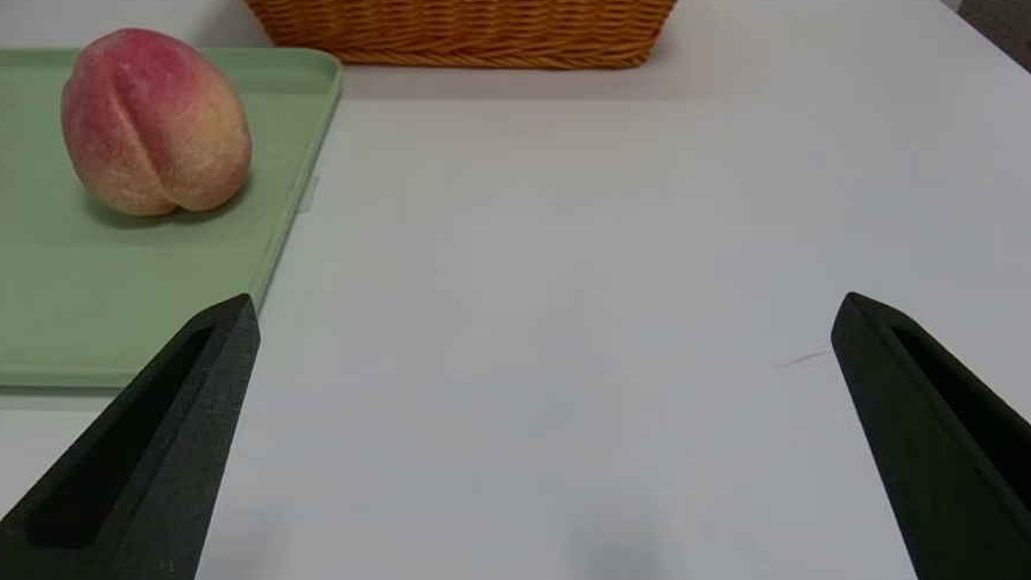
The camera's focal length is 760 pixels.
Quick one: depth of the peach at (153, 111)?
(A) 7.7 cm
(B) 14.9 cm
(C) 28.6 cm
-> (C)
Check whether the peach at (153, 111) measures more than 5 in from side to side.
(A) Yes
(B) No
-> (B)
